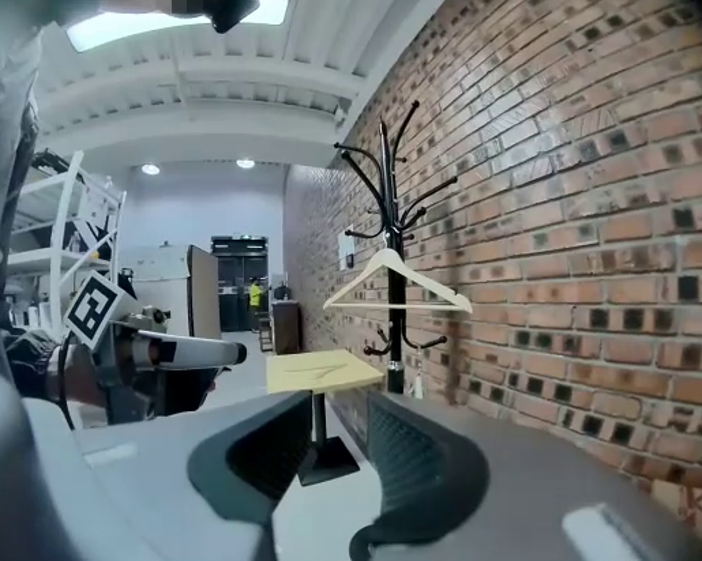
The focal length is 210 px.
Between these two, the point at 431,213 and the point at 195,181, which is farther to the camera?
the point at 195,181

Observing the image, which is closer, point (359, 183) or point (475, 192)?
point (475, 192)

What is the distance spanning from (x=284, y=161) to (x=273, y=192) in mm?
3420

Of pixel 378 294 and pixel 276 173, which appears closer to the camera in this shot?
pixel 378 294

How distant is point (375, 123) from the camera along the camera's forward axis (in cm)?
112.3

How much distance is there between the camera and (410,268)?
2.923ft

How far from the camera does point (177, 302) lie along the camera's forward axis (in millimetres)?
2020

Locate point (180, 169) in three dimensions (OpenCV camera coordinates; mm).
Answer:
(-4148, -2824, 3890)

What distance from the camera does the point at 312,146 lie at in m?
1.732

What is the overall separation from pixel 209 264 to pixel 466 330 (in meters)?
3.103

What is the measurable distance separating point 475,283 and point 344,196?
1.269 meters

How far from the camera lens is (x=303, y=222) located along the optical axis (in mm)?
3039

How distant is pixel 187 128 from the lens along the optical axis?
1248mm

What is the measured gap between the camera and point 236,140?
150.9 centimetres

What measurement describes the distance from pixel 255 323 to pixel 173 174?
431.7cm

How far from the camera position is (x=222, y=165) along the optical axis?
4.324m

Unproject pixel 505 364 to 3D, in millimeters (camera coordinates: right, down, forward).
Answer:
(439, 230, 492)

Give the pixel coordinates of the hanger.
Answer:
[395,282]
